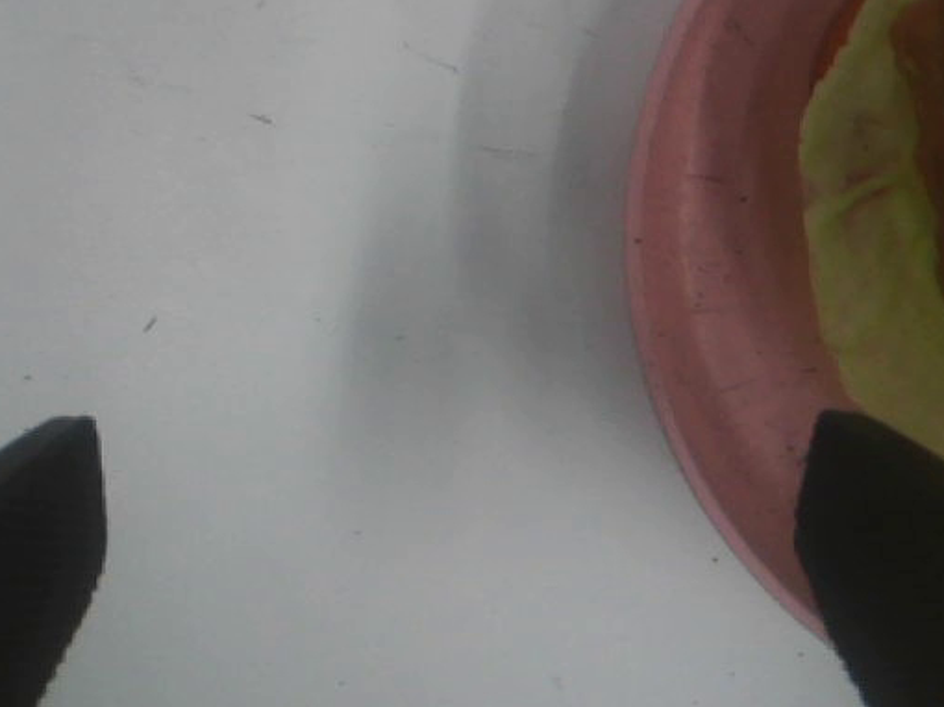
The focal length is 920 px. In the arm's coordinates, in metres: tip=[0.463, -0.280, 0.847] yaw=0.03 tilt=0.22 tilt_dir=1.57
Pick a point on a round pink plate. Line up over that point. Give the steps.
Round pink plate: at (704, 298)
Going straight down, the gripper lands at: (440, 312)
Error right in the image ≈ 0.058 m
Error up in the image ≈ 0.007 m
Image right, in the arm's axes = (cos(yaw), sin(yaw)) = (cos(0.03), sin(0.03)) = (1.000, 0.030)
Image up, in the arm's axes = (-sin(yaw), cos(yaw)) = (-0.030, 1.000)
Move = error right × image right + error up × image up = 0.058 × (1.000, 0.030) + 0.007 × (-0.030, 1.000) = (0.058, 0.009) m
New position = tip + move = (0.463, -0.280) + (0.058, 0.009) = (0.521, -0.271) m
Distance to move = √(0.058² + 0.009²) = 0.059 m
Lined up before moving (within 0.02 m)? 0.059 ≥ 0.02, so no
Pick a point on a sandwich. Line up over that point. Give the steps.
Sandwich: at (907, 298)
Going straight down, the gripper lands at: (440, 312)
Error right in the image ≈ 0.092 m
Error up in the image ≈ 0.012 m
Image right, in the arm's axes = (cos(yaw), sin(yaw)) = (cos(0.03), sin(0.03)) = (1.000, 0.030)
Image up, in the arm's axes = (-sin(yaw), cos(yaw)) = (-0.030, 1.000)
Move = error right × image right + error up × image up = 0.092 × (1.000, 0.030) + 0.012 × (-0.030, 1.000) = (0.092, 0.015) m
New position = tip + move = (0.463, -0.280) + (0.092, 0.015) = (0.555, -0.265) m
Distance to move = √(0.092² + 0.015²) = 0.093 m
Lined up before moving (within 0.02 m)? 0.093 ≥ 0.02, so no
